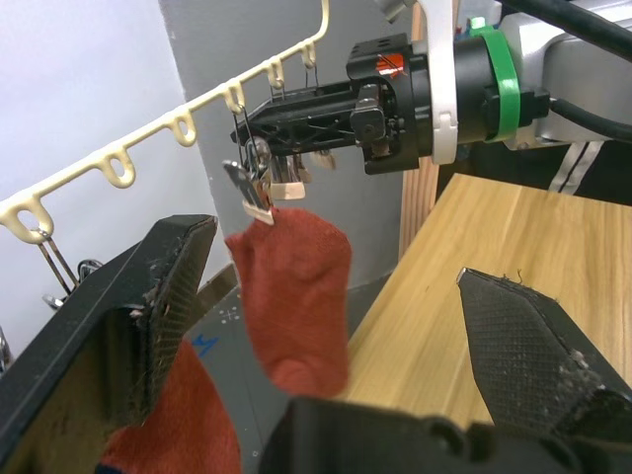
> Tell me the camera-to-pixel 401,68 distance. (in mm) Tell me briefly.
Its depth is about 168 mm.
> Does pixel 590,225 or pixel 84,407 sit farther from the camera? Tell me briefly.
It would be pixel 590,225.
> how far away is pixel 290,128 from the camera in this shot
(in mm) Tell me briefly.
Close to 185 mm.
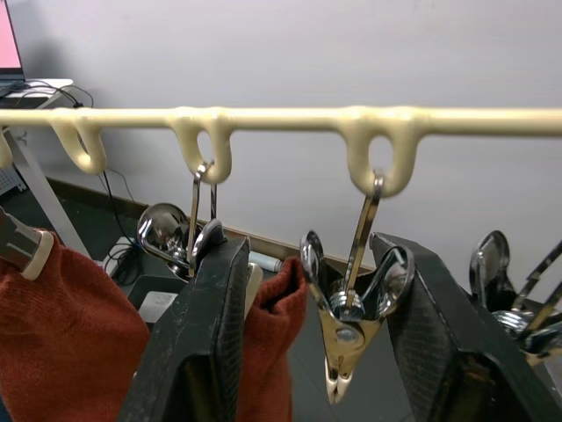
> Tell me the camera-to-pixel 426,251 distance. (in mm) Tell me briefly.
Its depth is about 81 mm.
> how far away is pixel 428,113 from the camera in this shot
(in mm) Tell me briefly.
Close to 75 mm.
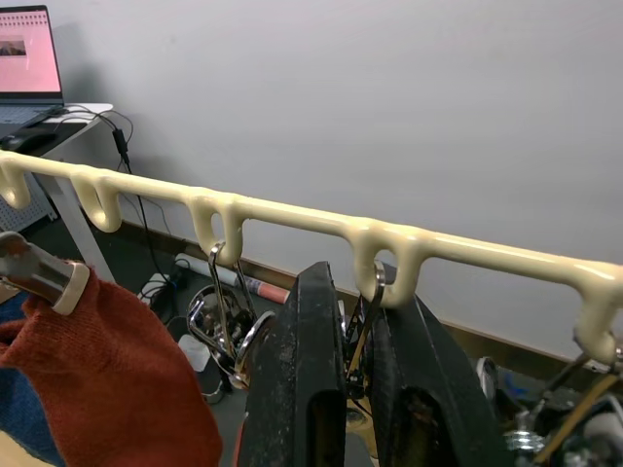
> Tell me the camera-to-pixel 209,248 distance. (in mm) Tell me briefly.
Its depth is about 96 mm.
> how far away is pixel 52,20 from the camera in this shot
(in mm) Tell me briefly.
Close to 978 mm.
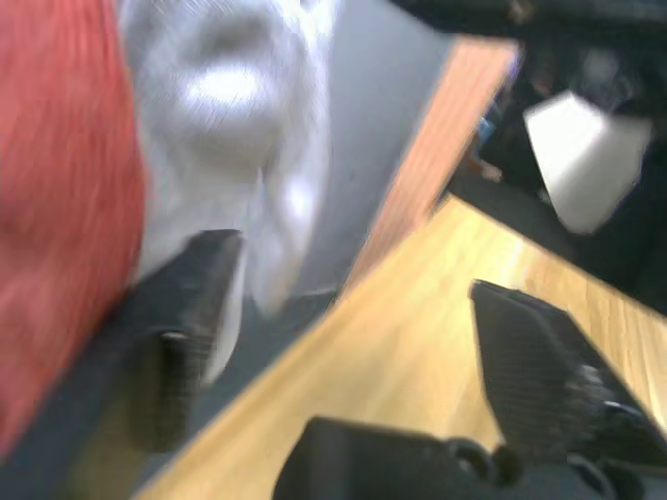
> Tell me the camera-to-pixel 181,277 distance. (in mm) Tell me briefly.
Its depth is about 70 mm.
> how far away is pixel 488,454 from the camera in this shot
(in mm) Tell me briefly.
Close to 55 mm.
